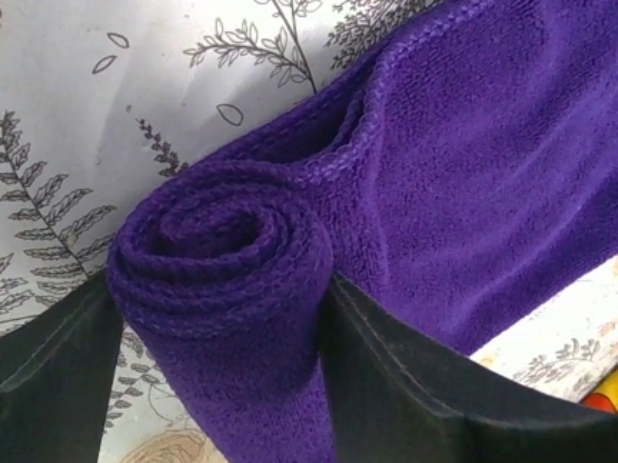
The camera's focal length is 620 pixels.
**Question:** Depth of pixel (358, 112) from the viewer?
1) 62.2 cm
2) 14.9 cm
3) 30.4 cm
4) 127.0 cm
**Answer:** 2

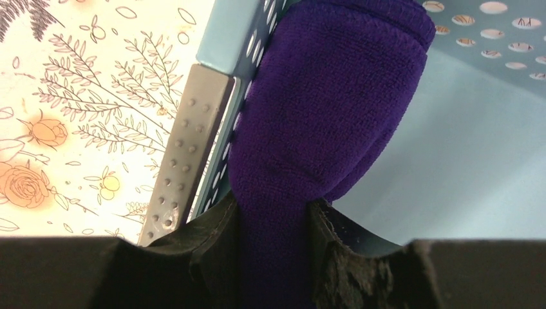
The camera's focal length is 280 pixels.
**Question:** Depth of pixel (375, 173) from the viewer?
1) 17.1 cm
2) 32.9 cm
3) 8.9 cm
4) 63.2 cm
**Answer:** 1

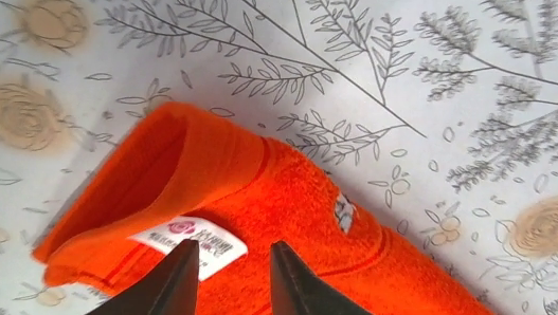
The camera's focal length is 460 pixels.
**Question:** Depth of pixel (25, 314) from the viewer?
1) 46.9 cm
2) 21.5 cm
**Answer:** 2

